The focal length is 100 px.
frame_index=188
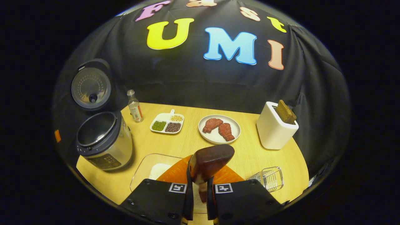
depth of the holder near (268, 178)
0.227 m
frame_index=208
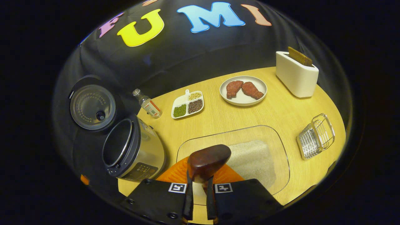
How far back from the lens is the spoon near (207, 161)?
0.072 m
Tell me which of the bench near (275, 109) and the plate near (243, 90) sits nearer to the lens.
the bench
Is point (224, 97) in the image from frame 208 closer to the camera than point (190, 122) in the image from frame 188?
yes
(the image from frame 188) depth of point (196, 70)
0.576 m
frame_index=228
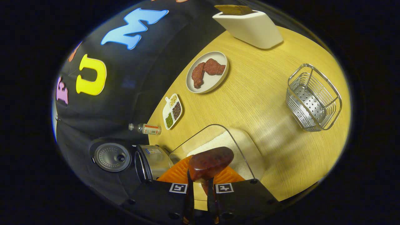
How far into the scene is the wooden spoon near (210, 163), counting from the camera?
0.071 m
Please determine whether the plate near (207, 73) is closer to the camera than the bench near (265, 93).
no
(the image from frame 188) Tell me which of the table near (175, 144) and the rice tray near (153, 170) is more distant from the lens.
the table
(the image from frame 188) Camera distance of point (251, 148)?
0.369 m
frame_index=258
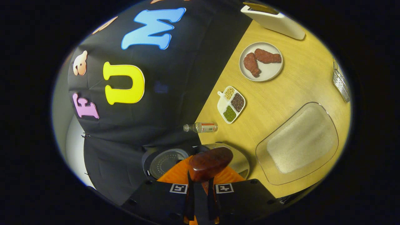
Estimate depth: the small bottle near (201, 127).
0.529 m
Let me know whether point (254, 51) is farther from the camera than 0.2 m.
yes
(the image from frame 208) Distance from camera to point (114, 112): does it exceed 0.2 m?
yes
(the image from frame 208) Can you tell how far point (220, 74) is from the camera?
0.605 m
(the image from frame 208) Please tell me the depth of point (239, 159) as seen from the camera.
0.227 m
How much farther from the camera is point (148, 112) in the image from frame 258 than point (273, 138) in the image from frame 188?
0.336 m
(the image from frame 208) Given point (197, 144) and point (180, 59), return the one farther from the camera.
point (180, 59)
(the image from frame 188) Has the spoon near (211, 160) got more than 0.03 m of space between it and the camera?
yes
